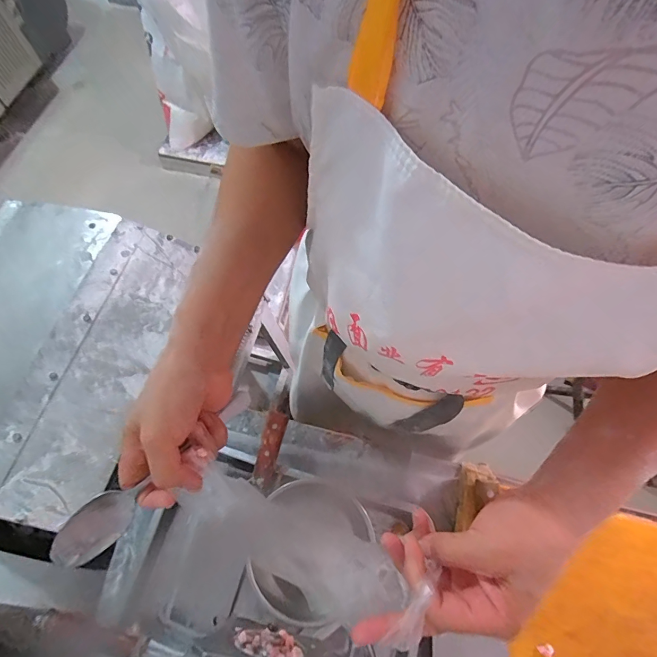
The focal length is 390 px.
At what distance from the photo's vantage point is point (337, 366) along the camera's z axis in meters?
0.503

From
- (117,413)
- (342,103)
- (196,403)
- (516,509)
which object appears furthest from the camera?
(117,413)

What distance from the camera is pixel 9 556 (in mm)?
613

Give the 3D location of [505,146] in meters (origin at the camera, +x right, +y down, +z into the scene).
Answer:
(0.077, -0.080, 0.173)

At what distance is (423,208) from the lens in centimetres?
19.8

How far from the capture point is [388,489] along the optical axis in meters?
0.594

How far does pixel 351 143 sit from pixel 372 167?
2.4 cm

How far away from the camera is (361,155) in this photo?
0.224 meters

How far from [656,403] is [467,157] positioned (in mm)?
263

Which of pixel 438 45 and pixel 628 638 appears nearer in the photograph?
pixel 438 45

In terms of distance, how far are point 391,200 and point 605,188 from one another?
9.5cm

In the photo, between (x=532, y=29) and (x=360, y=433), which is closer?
(x=532, y=29)

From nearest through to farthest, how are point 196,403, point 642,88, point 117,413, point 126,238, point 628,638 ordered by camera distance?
point 642,88
point 196,403
point 628,638
point 117,413
point 126,238

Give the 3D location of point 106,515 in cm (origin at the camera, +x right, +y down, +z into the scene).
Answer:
(-19.0, 16.0, 33.8)

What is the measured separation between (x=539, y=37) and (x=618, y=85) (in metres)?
0.032

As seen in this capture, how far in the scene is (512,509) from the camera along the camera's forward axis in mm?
298

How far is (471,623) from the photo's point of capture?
0.276m

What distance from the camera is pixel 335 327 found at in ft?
1.207

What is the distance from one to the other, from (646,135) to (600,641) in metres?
0.620

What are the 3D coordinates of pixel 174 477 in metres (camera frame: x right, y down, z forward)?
(-0.126, 0.121, 0.322)

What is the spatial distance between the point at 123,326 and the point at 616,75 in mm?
715

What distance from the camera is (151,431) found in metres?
0.312

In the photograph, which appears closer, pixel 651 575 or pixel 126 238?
pixel 651 575
